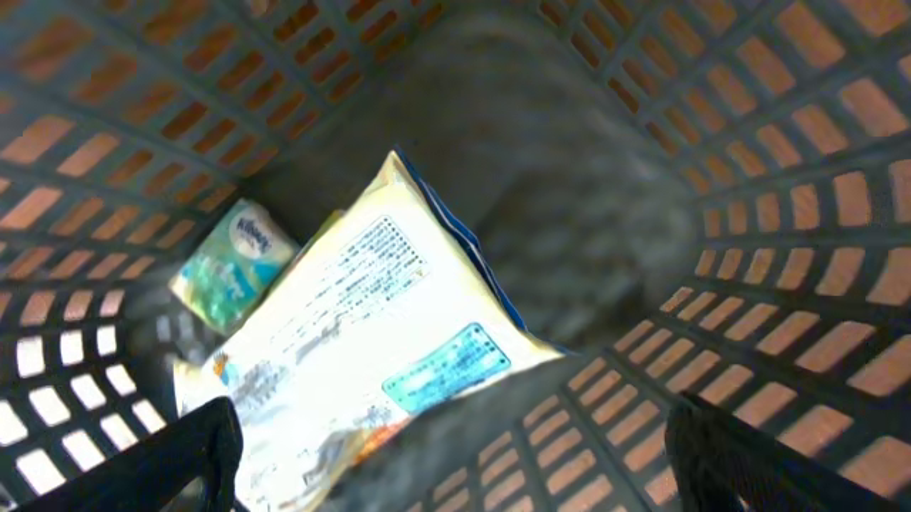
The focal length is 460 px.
### sideways and vertical correction to aim the gripper at the grey slotted basket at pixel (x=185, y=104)? Use centimetres. Round it. Write numbers in words.
Thirteen centimetres to the left; four centimetres up.

### What advance is still needed to bring the fingertips level with the grey slotted basket? Use centimetres. Round it. Write numbers in words.
Fifteen centimetres.

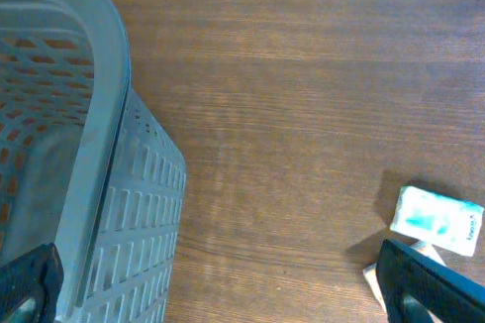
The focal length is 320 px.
### What advance is still needed to bring the fingertips level with the grey perforated plastic basket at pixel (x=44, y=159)? Use centimetres. Round it. Write numbers in words.
Thirty-three centimetres.

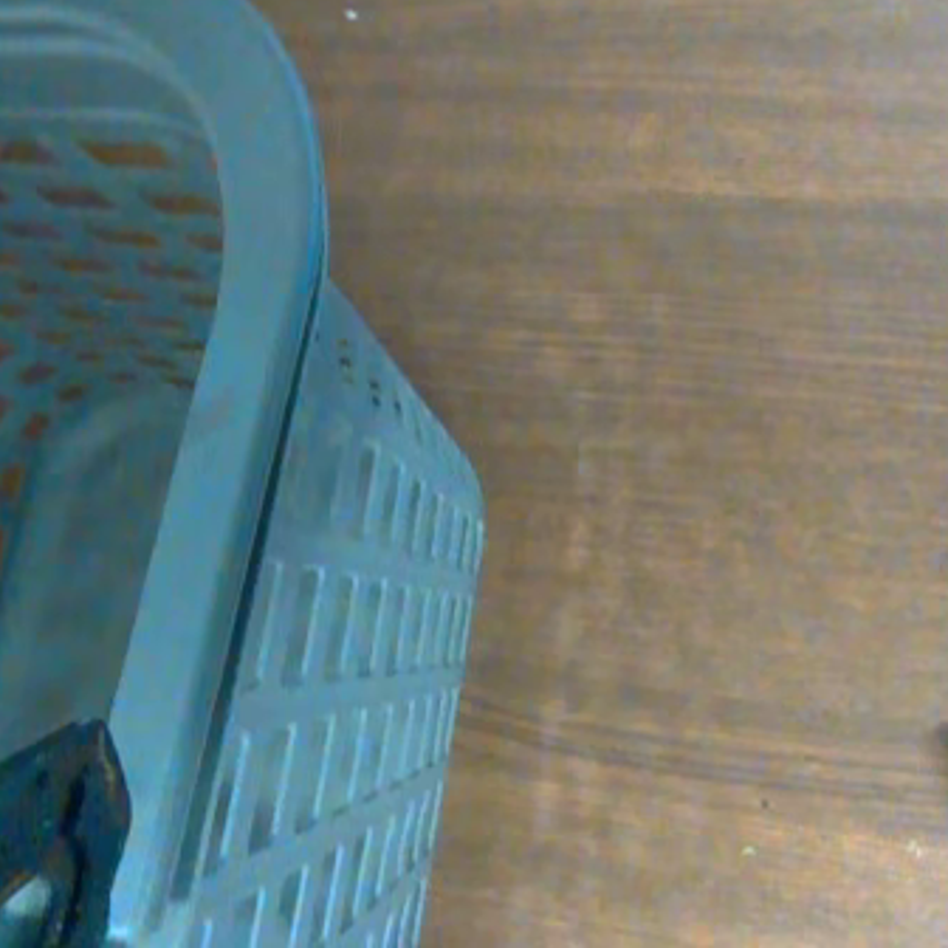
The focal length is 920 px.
### What advance is still needed to bring the fingertips level with the grey perforated plastic basket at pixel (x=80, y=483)? Use centimetres. Round it. Write numbers in words.
Thirty-three centimetres.

